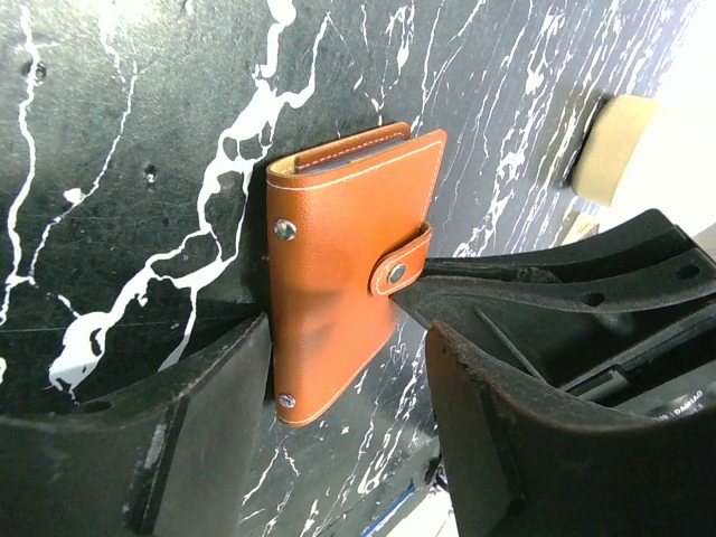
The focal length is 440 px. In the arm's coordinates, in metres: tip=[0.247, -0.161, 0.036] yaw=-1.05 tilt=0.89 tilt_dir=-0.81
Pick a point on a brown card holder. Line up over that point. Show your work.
Brown card holder: pixel (349, 198)
Where the gripper would land: (327, 316)
Offset right in the picture ≈ 0.011 m
Offset up in the picture ≈ 0.043 m
Picture right, in the arm's axes = (cos(yaw), sin(yaw)) = (cos(-1.05), sin(-1.05)) = (0.498, -0.867)
Picture up, in the arm's axes = (-sin(yaw), cos(yaw)) = (0.867, 0.498)
Move = offset right × picture right + offset up × picture up = 0.011 × (0.498, -0.867) + 0.043 × (0.867, 0.498) = (0.043, 0.012) m
Target = tip + move = (0.247, -0.161) + (0.043, 0.012) = (0.290, -0.149) m
Length of the move = √(0.043² + 0.012²) = 0.045 m
Lined up before the move (within 0.02 m)? 0.045 ≥ 0.02, so no
